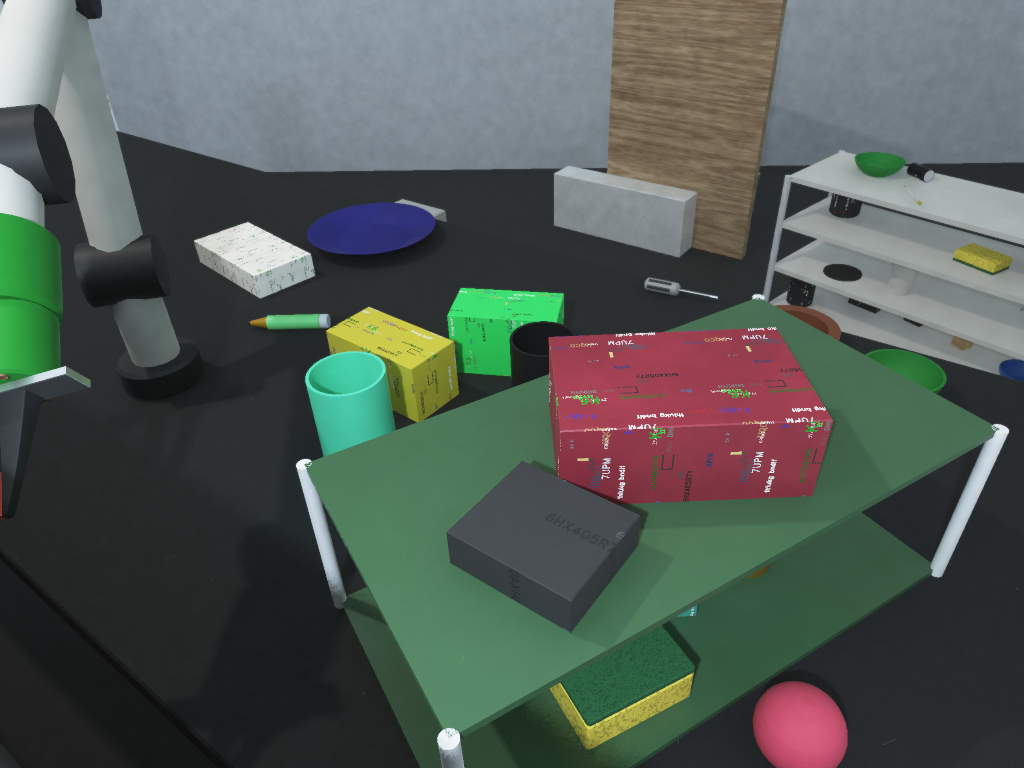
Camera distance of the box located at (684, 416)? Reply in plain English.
Roughly 43.8 cm from the viewpoint.
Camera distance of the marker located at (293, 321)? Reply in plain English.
Roughly 94.4 cm from the viewpoint.
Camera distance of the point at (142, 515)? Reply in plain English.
Roughly 68.7 cm from the viewpoint.
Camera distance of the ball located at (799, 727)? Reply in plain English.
Roughly 44.6 cm from the viewpoint.
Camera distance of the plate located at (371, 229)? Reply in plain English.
Roughly 120.0 cm from the viewpoint.
